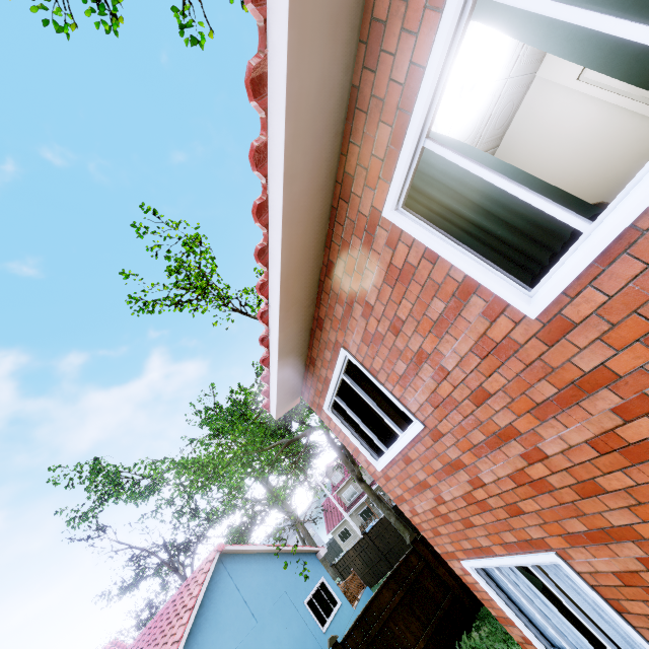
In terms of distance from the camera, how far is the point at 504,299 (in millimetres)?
2283

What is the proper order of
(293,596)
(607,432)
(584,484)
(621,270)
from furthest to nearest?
1. (293,596)
2. (584,484)
3. (607,432)
4. (621,270)

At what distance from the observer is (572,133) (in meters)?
4.57

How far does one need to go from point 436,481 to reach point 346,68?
175 inches

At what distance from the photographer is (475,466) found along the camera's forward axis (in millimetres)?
3455

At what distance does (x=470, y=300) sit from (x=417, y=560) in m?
10.2

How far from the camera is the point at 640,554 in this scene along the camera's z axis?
2.47m

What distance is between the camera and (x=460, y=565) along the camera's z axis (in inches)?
188

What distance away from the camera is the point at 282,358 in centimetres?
473

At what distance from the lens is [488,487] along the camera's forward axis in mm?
3451

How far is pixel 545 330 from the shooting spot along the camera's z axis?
7.22 feet

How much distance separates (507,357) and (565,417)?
22.5 inches

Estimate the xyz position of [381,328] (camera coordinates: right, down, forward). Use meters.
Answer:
(0.62, 0.04, 3.52)

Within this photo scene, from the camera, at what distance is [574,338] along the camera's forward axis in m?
2.08

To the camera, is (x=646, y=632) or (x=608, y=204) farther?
(x=646, y=632)

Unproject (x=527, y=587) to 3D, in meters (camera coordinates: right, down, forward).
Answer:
(2.53, 3.27, 4.04)

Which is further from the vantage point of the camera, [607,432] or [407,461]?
[407,461]

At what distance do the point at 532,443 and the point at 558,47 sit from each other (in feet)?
8.87

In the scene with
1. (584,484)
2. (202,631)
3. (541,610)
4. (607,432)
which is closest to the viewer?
(607,432)

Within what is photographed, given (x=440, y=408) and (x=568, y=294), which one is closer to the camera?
(x=568, y=294)

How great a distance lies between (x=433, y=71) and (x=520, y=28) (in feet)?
1.47

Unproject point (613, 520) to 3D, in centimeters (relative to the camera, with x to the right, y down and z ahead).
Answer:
(223, 152, 251)

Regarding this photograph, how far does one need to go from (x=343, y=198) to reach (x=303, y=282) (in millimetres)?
1093
